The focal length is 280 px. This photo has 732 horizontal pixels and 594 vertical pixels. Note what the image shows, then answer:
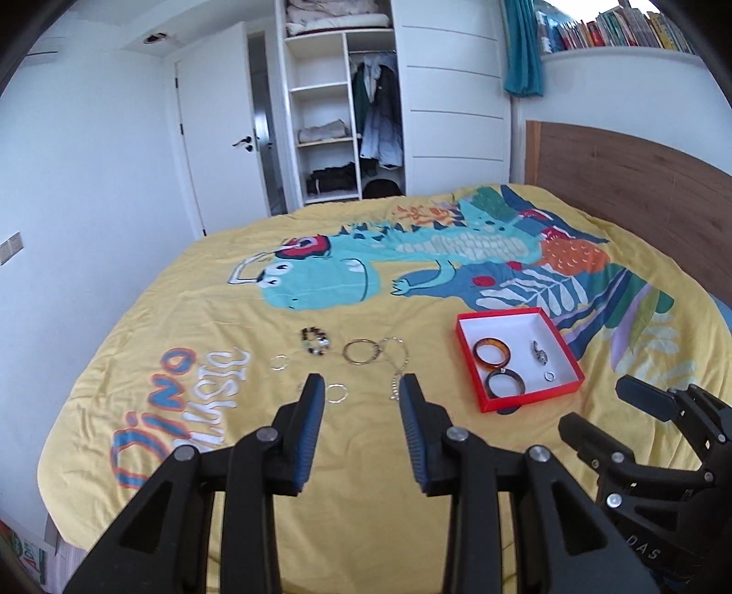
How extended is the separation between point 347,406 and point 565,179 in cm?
143.8

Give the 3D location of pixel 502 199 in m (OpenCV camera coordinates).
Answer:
(0.619, -0.480, 1.063)

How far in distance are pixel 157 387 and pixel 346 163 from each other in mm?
1804

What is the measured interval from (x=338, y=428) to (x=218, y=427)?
201 millimetres

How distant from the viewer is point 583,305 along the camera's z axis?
541mm

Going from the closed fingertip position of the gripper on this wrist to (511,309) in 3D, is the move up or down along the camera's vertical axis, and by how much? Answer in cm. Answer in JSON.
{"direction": "up", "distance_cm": 3.3}

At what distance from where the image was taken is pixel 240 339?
1.881 ft

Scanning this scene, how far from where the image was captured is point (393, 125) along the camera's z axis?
141.8 cm

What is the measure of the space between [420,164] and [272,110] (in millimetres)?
1251

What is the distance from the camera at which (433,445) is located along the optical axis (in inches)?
2.99

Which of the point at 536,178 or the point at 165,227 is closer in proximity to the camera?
the point at 536,178

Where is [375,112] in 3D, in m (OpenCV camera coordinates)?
(0.083, -1.181, 1.398)

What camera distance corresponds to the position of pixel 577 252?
651mm

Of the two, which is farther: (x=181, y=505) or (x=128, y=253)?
(x=128, y=253)

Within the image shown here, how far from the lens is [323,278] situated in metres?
0.761

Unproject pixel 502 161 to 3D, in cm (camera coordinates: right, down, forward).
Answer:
(92.7, -97.5, 150.9)

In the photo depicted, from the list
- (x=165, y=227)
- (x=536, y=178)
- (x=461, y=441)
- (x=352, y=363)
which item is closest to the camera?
(x=461, y=441)

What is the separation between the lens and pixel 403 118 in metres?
1.350

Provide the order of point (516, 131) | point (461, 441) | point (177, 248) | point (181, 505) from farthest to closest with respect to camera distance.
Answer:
point (177, 248)
point (516, 131)
point (461, 441)
point (181, 505)

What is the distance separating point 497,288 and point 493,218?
1.799 ft

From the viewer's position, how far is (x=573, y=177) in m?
0.956

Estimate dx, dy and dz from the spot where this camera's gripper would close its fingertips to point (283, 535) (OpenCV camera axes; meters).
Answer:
(-0.098, 0.251, 0.126)

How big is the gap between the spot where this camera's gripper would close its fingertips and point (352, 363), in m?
0.386

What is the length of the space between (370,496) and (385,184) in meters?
2.094

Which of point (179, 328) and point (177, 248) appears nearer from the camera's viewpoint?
point (179, 328)

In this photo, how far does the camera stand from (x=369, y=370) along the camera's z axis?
0.496 m

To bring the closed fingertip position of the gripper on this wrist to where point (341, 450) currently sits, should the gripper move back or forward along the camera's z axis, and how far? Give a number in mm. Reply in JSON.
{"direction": "forward", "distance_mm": 237}
